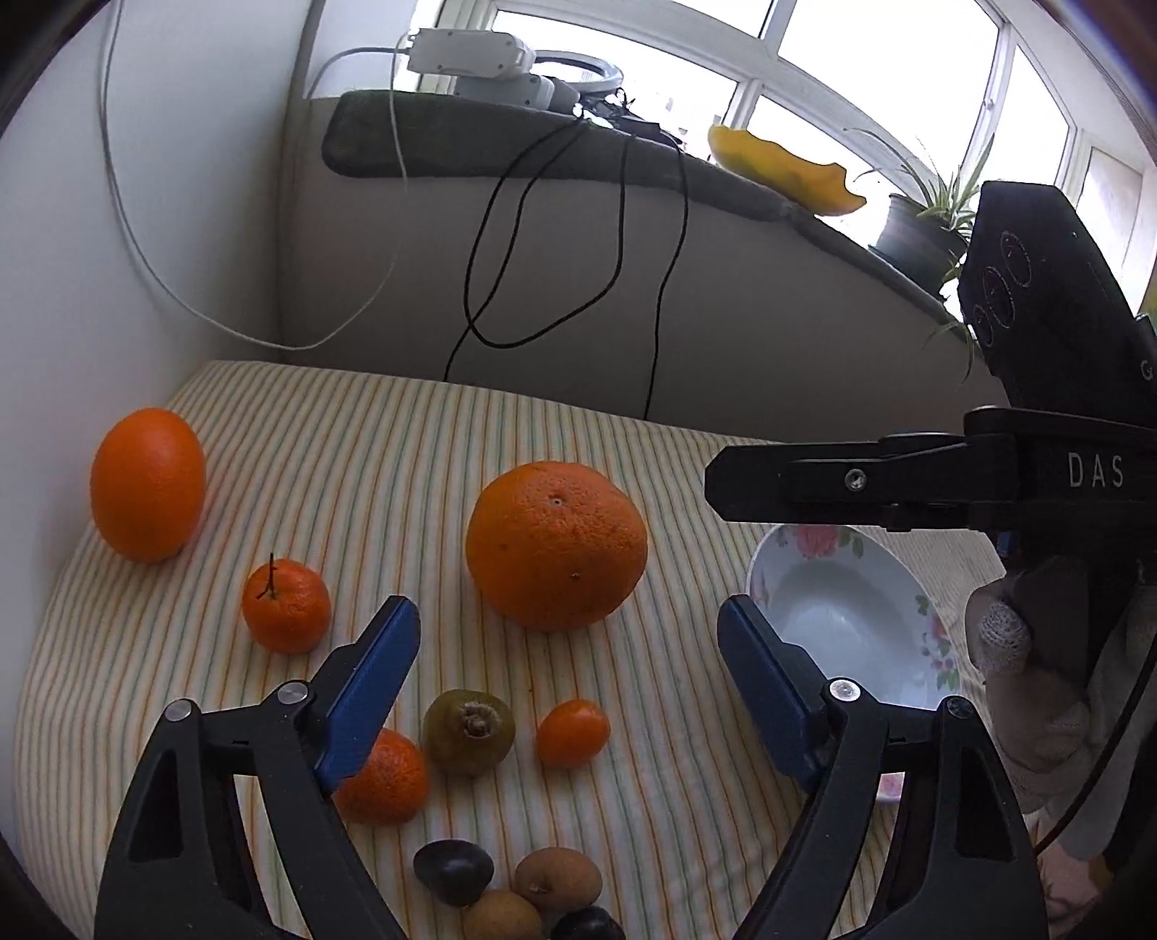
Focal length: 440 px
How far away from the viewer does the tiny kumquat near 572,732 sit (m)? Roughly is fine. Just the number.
0.14
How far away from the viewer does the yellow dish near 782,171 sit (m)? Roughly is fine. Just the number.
0.33
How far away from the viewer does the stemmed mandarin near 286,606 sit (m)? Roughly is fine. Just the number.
0.13
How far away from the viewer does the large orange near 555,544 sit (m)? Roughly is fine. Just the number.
0.16
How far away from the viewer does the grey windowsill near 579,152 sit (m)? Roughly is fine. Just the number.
0.29
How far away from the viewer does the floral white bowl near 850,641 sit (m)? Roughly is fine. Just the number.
0.22
